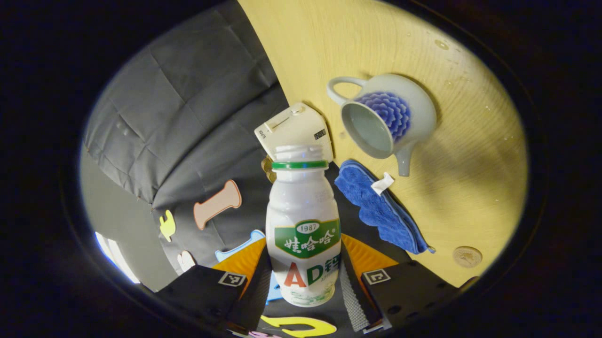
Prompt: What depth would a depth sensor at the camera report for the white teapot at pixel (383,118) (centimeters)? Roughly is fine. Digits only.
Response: 8

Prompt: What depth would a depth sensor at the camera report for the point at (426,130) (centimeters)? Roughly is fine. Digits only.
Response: 9

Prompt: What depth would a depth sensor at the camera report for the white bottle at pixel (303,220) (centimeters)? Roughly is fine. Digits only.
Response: 9

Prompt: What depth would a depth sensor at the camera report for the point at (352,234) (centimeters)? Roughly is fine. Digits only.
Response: 43

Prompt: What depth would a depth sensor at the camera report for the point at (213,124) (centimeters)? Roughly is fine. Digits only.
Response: 46

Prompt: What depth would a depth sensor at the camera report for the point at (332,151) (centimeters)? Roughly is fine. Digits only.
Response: 44

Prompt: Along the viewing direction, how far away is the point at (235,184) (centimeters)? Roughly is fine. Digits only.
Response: 56

